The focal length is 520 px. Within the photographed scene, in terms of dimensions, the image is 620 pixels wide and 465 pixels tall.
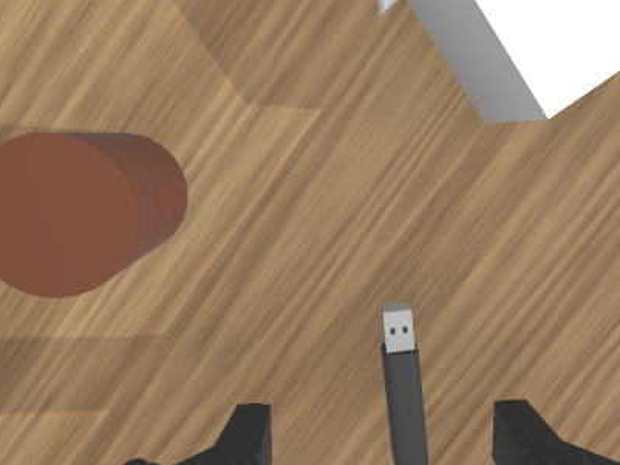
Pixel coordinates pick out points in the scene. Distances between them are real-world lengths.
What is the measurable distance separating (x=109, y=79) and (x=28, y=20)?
0.083 feet

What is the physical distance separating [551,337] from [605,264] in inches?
1.07

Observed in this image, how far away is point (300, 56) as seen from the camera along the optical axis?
142 millimetres

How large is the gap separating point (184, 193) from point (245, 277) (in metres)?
0.029

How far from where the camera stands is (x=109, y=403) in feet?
0.533

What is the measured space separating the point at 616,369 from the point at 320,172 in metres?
0.110

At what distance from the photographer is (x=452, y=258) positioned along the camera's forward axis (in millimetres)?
152

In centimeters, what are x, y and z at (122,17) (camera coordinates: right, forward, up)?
(-5.0, 14.2, 5.8)

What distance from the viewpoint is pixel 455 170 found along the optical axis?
14.7 centimetres

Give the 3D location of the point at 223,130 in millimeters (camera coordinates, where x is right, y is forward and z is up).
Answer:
(-24, 147, 29)

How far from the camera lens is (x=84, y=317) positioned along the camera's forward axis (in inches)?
6.21

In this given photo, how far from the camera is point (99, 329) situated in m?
0.158

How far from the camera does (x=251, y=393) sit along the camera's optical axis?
0.161m

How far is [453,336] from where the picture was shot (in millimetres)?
156
